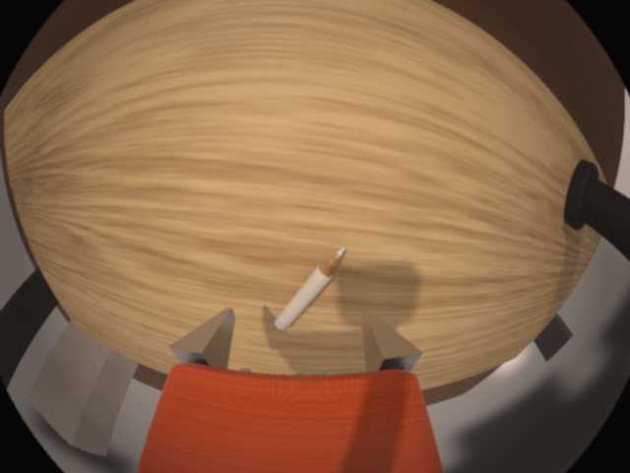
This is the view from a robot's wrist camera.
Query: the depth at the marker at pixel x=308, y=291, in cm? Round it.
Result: 14 cm, roughly.
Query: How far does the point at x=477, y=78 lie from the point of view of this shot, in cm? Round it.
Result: Close to 8 cm.
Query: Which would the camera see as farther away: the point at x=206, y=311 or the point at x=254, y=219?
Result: The point at x=206, y=311, by depth.
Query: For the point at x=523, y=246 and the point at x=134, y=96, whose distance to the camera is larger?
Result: The point at x=523, y=246 is further away.
